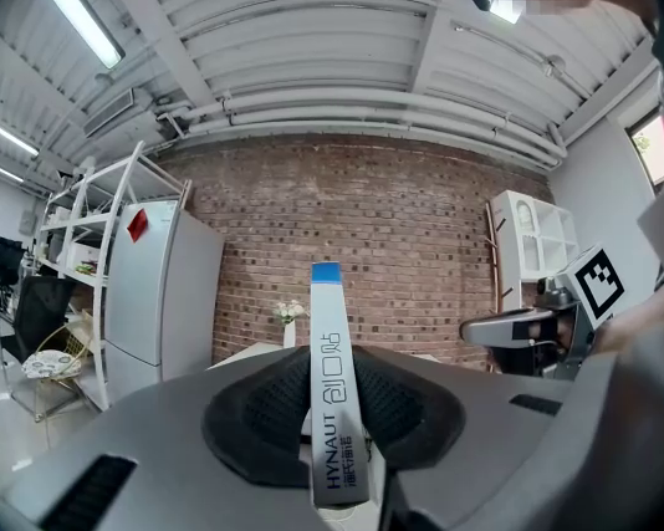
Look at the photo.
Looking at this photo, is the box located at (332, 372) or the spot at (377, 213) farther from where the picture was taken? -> The spot at (377, 213), it's more distant.
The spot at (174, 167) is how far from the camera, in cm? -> Maybe 158.5 cm.
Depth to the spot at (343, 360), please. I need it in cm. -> About 10.3 cm.
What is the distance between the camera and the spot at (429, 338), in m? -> That's 1.235 m.
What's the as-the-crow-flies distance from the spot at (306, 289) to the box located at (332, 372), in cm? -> I'd say 123.8 cm.
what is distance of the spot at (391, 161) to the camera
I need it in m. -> 1.471 m or so.
